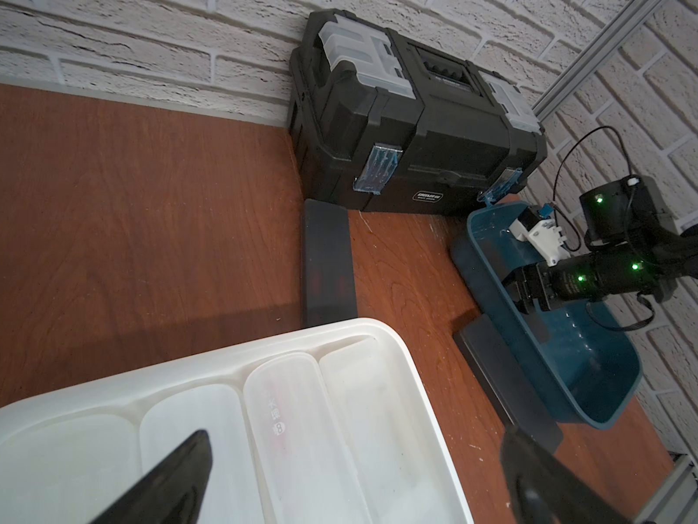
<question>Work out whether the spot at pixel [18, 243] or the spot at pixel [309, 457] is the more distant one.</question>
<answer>the spot at pixel [18, 243]</answer>
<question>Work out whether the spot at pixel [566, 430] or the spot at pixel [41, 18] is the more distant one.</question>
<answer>the spot at pixel [566, 430]</answer>
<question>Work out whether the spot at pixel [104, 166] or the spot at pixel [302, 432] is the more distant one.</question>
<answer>the spot at pixel [104, 166]</answer>
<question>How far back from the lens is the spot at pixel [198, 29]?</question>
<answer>416 mm</answer>
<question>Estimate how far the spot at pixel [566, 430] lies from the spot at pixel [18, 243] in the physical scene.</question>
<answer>744 mm</answer>
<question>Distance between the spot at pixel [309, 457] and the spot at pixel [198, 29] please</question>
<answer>514 mm</answer>
